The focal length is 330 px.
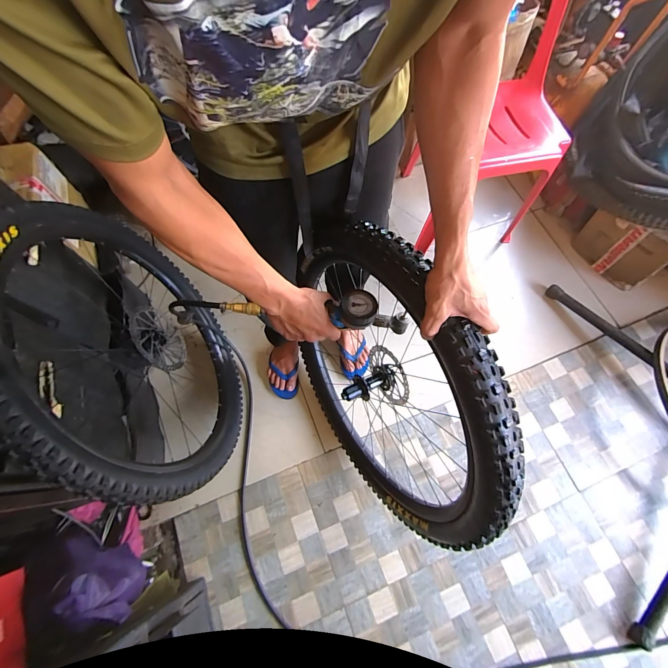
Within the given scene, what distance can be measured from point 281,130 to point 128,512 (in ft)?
3.582

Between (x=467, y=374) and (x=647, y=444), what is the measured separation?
1.082 metres

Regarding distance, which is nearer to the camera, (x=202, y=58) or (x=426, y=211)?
(x=202, y=58)

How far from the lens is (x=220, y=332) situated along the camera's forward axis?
1.155 m

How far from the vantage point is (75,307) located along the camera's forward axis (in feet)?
2.752

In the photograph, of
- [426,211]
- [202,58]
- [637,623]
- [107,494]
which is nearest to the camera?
[202,58]

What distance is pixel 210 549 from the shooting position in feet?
3.141

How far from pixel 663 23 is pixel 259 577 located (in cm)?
210.2

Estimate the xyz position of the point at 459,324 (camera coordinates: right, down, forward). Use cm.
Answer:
(17.0, -1.3, 44.6)

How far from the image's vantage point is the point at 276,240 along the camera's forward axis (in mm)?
644

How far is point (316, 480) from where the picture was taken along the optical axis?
40.64 inches

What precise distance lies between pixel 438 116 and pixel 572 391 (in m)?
1.127

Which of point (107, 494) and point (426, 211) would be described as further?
point (426, 211)

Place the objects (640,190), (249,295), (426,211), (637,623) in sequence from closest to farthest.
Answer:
(249,295), (637,623), (640,190), (426,211)

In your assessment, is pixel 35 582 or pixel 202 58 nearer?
pixel 202 58

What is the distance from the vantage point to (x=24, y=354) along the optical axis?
58.0cm

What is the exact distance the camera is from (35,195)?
0.896 m

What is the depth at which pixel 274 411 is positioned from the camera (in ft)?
3.626

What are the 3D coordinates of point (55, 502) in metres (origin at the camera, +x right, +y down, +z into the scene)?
(-0.520, 0.314, 0.611)

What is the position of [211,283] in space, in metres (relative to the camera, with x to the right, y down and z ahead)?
(-0.450, -0.184, 1.200)

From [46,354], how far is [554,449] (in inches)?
54.15

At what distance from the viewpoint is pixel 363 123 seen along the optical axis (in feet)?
1.535

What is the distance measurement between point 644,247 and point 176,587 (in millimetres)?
1823
